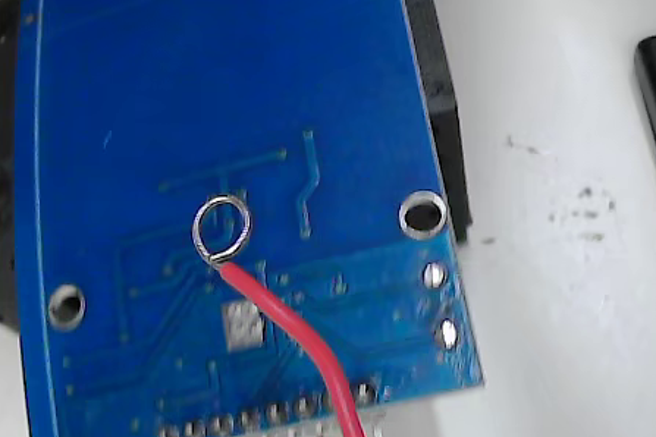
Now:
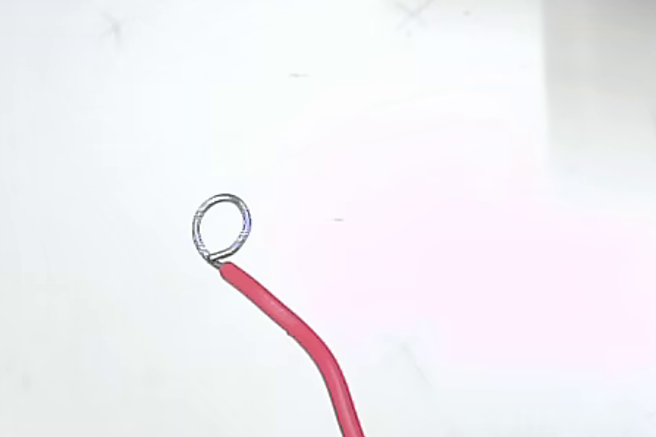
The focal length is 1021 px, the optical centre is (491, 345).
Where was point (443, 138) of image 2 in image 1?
out of view
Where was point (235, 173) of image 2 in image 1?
out of view
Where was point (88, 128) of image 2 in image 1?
out of view
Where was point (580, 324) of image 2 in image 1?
out of view
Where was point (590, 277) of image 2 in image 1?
out of view
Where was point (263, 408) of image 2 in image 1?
out of view
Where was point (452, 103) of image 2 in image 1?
out of view
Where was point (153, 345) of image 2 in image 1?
out of view
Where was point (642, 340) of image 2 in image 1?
out of view
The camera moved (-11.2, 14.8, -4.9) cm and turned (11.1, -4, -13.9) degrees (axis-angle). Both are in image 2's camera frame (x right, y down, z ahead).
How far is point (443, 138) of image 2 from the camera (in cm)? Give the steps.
Same point in image 1: out of view, so can't triangulate
Depth: about 28.5 cm
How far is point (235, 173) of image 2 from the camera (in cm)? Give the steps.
Same point in image 1: out of view, so can't triangulate
Depth: about 28.3 cm
